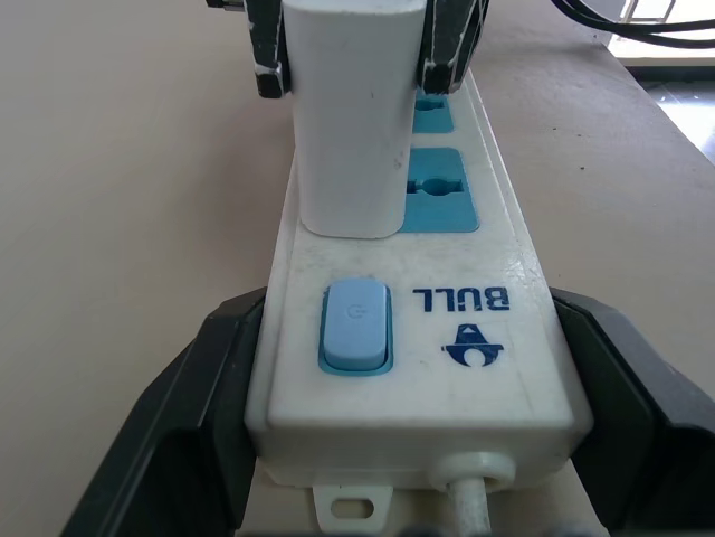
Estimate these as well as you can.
Estimate how far the white charger at (348, 124) lies from the point at (664, 260) in the physical scene. Answer in a sentence.
I get 11.0 centimeters.

Estimate how far the power strip at (492, 241) lies from the point at (652, 141) in the physical scene. Answer in a sentence.
I get 12.7 centimeters.

Estimate how far the point at (331, 285) lies from the point at (288, 421) in the physical scene. Answer in a sentence.
I get 2.7 centimeters.

Estimate how far the point at (520, 95) lies from the point at (432, 360) in the physical scene. Answer in a sentence.
I get 17.2 centimeters.

is the point at (522, 46) nearer to camera compared to the power strip at (492, 241)
Answer yes or no.
No

Is the white charger at (348, 124) less than 10 centimeters out from the lens? Answer yes or no.
Yes

Is it the case that the point at (331, 285) is closer to the camera than the point at (664, 260)? Answer yes or no.
Yes

